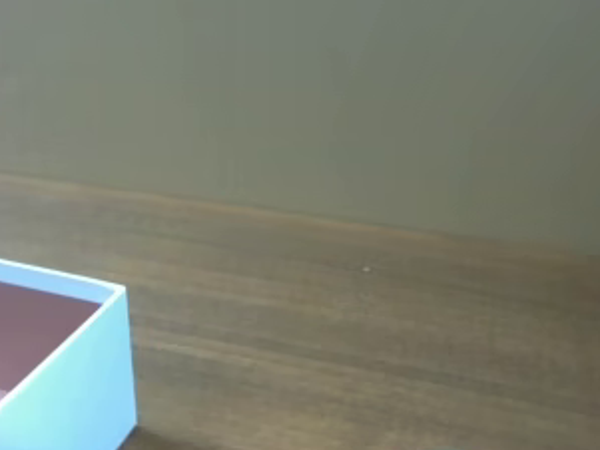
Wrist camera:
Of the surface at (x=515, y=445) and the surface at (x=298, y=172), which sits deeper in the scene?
surface at (x=298, y=172)
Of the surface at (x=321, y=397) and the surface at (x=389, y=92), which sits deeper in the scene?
surface at (x=389, y=92)
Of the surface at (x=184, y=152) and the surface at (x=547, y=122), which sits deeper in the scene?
surface at (x=184, y=152)
